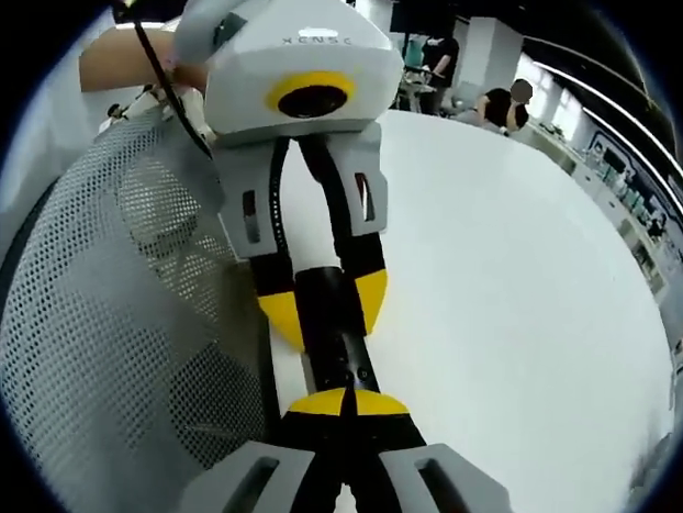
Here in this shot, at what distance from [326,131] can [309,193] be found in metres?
0.165

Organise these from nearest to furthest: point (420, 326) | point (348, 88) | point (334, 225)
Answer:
point (348, 88) → point (334, 225) → point (420, 326)

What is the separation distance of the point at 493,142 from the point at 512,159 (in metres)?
0.121

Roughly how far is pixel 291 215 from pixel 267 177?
0.133 m

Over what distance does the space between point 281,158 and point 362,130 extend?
0.155 feet

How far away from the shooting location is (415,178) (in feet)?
1.017

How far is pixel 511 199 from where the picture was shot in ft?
1.024

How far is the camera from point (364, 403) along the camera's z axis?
0.267 feet

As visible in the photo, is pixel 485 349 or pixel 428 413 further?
pixel 485 349

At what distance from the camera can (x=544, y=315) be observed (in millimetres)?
170

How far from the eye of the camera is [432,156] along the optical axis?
1.222ft

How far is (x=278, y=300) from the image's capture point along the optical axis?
5.04 inches

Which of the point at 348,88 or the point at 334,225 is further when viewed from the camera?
the point at 334,225

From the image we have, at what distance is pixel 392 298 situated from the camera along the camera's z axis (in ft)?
0.598

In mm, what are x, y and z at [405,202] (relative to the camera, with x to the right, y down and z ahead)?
(77, -66, 268)

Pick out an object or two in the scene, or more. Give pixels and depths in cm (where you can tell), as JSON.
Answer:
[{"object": "remote", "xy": [336, 335], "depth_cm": 14.5}, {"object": "mesh", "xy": [114, 324]}]

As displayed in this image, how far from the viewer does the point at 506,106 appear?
1.213 meters

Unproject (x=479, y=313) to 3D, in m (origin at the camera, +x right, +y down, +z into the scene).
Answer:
(0.122, 0.049, 0.174)
